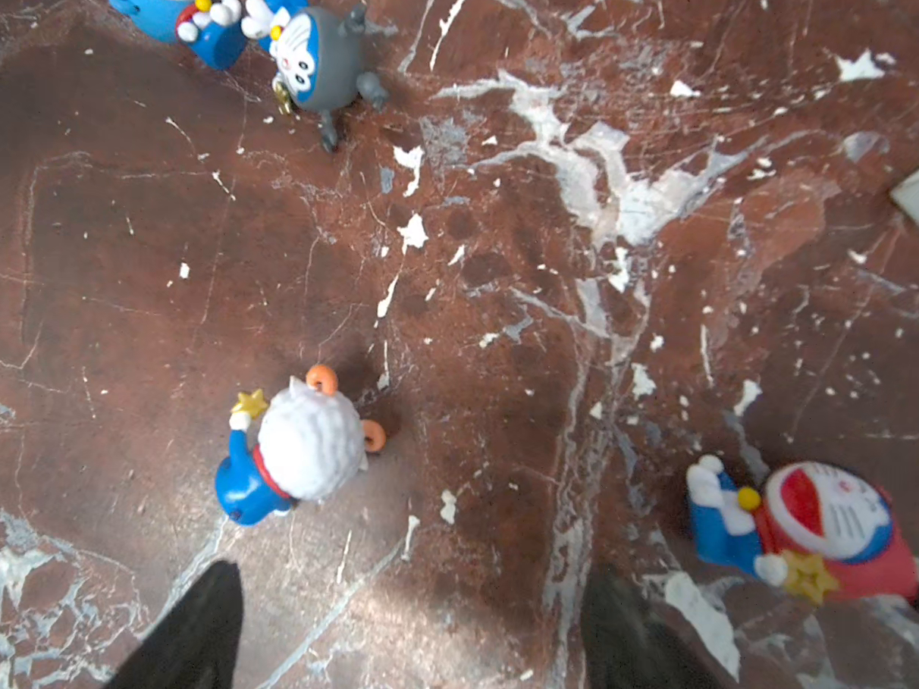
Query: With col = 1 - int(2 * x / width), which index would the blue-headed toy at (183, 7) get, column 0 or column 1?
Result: column 1
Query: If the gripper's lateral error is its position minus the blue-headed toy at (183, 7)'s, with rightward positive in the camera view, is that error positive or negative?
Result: positive
